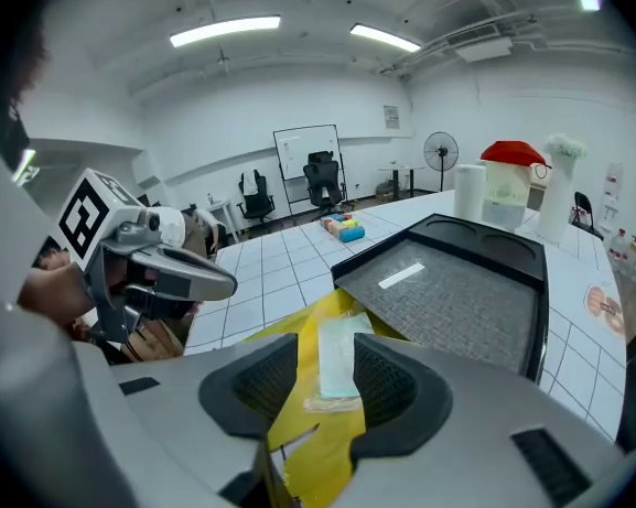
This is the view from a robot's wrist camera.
1. The point at column 362, row 155 to the white strip near column 401, row 276, how far (meters)? Answer in JSON.
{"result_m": 3.88}
2. how far away is the white strip near column 401, row 276 from the camera in this shot
Use meters. Answer in JSON.
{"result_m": 0.18}
3. checking depth order, the point at column 261, row 128 or the point at column 271, row 397 nearer the camera? Answer in JSON.
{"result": "point at column 271, row 397"}
4. What's the camera's distance to the point at column 301, row 133 (meters)? Answer in JSON.
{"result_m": 2.63}
